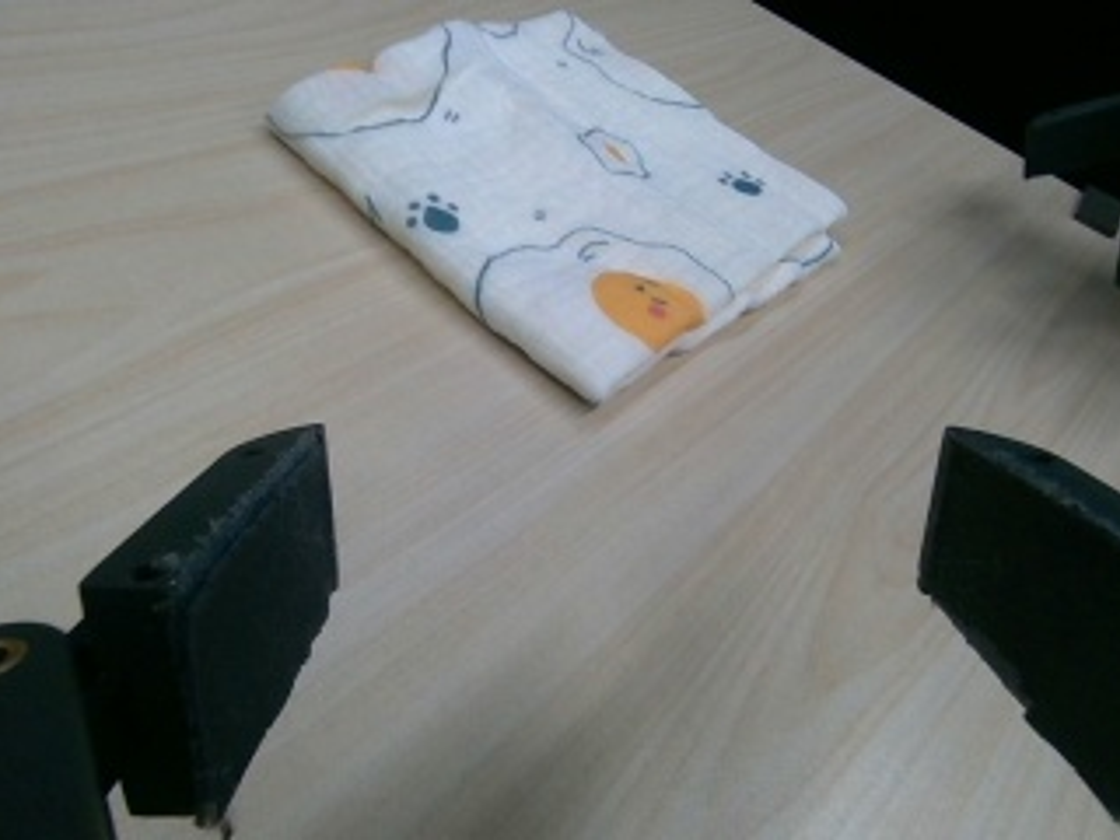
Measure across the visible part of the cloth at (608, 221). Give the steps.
True span ≈ 14.2 cm
Endpoints: (384, 53), (736, 317)
Span in pixels = √((736 − 384)² + (317 − 53)²) = 440 px
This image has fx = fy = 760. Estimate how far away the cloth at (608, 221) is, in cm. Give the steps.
Depth = focal length × true span ÷ span in pixels = 760 × 14.2 ÷ 440 = 24.5 cm
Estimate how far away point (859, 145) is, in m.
0.348
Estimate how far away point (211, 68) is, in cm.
25.6
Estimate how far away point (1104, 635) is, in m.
0.069
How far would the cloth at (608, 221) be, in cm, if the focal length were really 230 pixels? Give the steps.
Depth = focal length × true span ÷ span in pixels = 230 × 14.2 ÷ 440 = 7.4 cm
